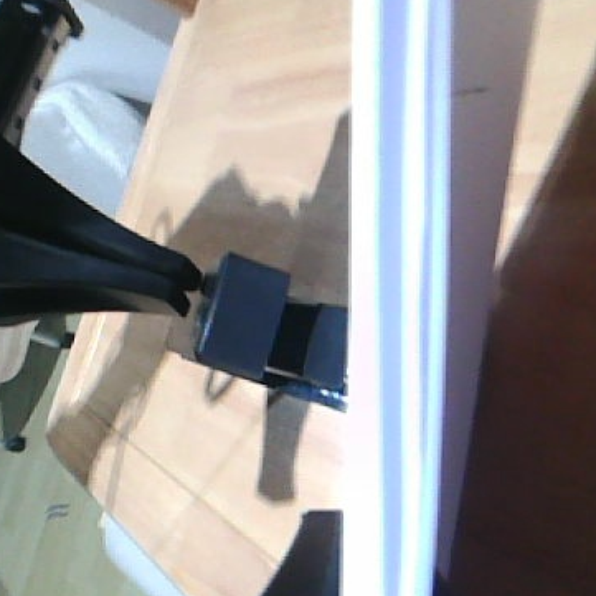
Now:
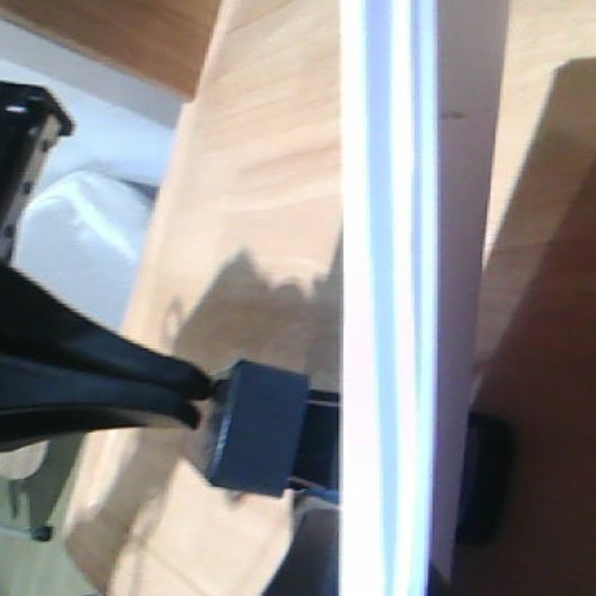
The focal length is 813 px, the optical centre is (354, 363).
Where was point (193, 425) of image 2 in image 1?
[183, 312]
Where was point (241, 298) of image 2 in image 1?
[229, 211]
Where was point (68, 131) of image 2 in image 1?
[77, 32]
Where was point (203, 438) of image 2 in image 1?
[192, 326]
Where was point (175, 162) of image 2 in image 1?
[170, 78]
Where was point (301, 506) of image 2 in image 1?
[274, 404]
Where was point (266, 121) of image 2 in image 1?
[263, 43]
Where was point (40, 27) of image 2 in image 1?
out of view
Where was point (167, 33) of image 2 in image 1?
out of view
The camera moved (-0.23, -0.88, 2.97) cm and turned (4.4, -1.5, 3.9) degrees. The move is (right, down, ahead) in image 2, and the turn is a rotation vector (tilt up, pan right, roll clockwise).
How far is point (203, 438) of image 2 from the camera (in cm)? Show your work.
Same point in image 1: (192, 326)
Lens distortion: small
Corrected for the turn = (192, 326) rotated by (-4.4, 1.5, -3.9) degrees = (214, 399)
Parallax in y = 399 - 438 = -39 px
Pixels from centre = 399 - 363 = 36 px
Depth = (focal length * move down - pixels from centre * move ahead) / parallax = (813 * (-0.88) - 36 * 2.97) / (-39) = (-715.44 - 106.92) / (-39) = -822.36 / (-39) = 21.1 cm
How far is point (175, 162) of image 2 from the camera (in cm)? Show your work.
Same point in image 1: (170, 78)
Lens distortion: small
Corrected for the turn = (170, 78) rotated by (-4.4, 1.5, -3.9) degrees = (180, 160)
Parallax in x = 180 - 175 = 5 px, too small to triangulate
Depth by eye: about 51.4 cm
